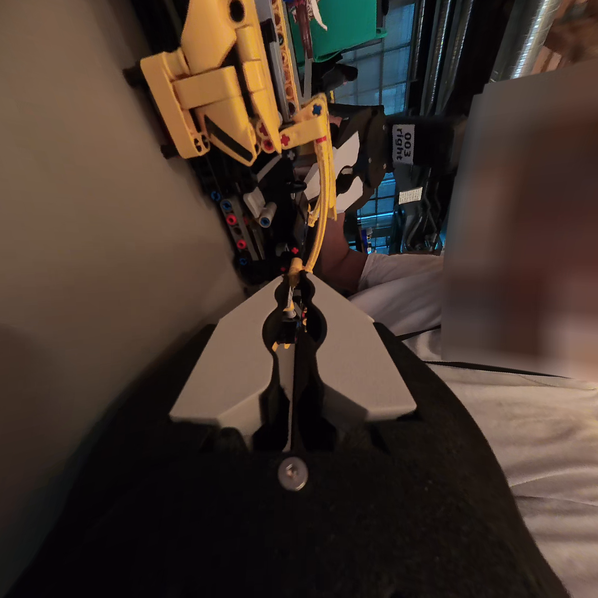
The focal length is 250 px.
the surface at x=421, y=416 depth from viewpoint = 64 millimeters
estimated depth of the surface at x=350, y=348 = 84 millimeters
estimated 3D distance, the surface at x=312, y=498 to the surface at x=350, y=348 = 46 millimeters
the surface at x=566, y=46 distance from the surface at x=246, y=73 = 4359 millimeters
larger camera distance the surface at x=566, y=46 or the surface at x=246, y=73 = the surface at x=566, y=46
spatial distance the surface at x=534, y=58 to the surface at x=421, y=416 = 4253 millimeters
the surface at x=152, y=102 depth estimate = 102 millimeters
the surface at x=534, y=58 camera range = 2566 millimeters
